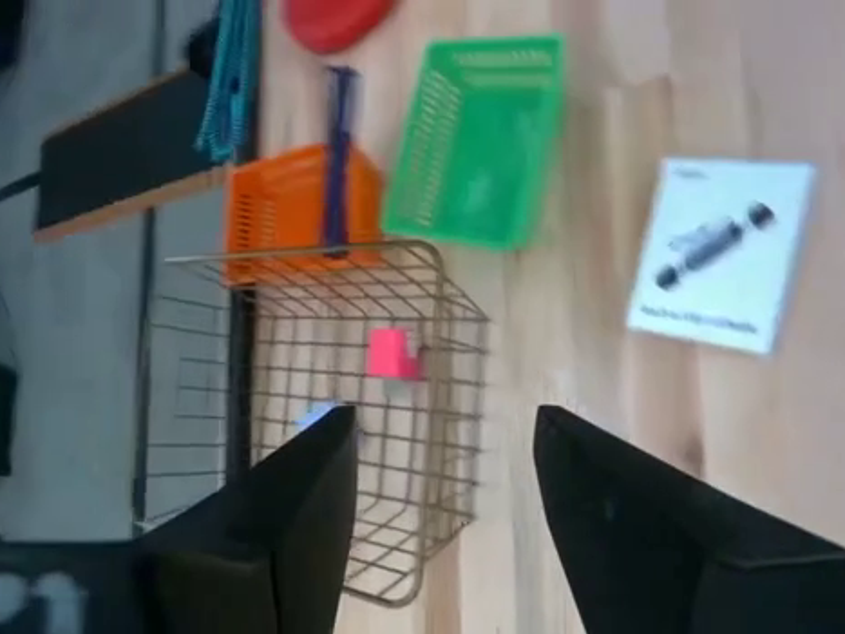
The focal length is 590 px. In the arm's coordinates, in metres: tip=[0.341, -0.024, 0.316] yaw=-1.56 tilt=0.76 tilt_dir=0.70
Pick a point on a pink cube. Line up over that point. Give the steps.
Pink cube: at (391, 354)
Where the gripper would land: (672, 449)
Offset right in the image ≈ -0.192 m
Offset up in the image ≈ 0.077 m
Image right, in the arm's axes = (cos(yaw), sin(yaw)) = (cos(-1.56), sin(-1.56)) = (0.011, -1.000)
Image up, in the arm's axes = (-sin(yaw), cos(yaw)) = (1.000, 0.011)
Move = offset right × image right + offset up × image up = -0.192 × (0.011, -1.000) + 0.077 × (1.000, 0.011) = (0.075, 0.193) m
Goal = tip + move = (0.341, -0.024) + (0.075, 0.193) = (0.416, 0.169) m
Distance to move = √(0.075² + 0.193²) = 0.207 m
Lined up before the move (within 0.02 m)? 0.207 ≥ 0.02, so no
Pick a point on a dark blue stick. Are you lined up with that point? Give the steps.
Dark blue stick: at (339, 125)
Where the gripper would land: (672, 449)
Offset right in the image ≈ -0.212 m
Offset up in the image ≈ 0.259 m
Image right, in the arm's axes = (cos(yaw), sin(yaw)) = (cos(-1.56), sin(-1.56)) = (0.011, -1.000)
Image up, in the arm's axes = (-sin(yaw), cos(yaw)) = (1.000, 0.011)
Move = offset right × image right + offset up × image up = -0.212 × (0.011, -1.000) + 0.259 × (1.000, 0.011) = (0.257, 0.215) m
Goal = tip + move = (0.341, -0.024) + (0.257, 0.215) = (0.598, 0.191) m
Distance to move = √(0.257² + 0.215²) = 0.335 m
Lined up (within 0.02 m)? 0.335 ≥ 0.02, so no
